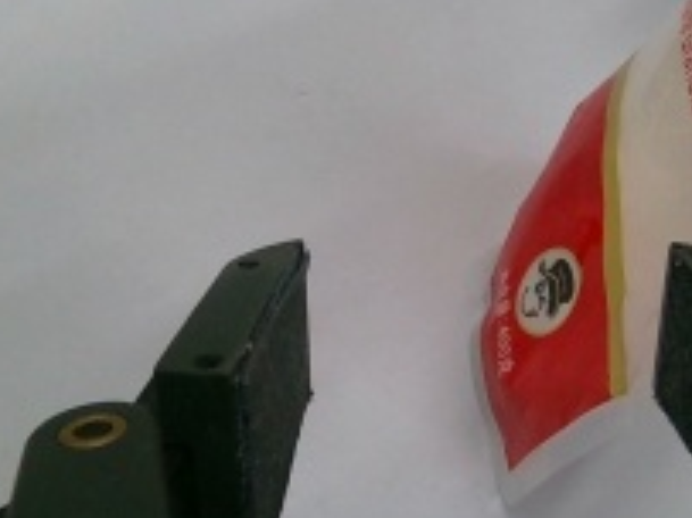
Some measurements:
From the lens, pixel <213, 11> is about 25.3 cm away.
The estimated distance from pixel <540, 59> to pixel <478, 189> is 7.9 cm.
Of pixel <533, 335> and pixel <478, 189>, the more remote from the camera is pixel <478, 189>.
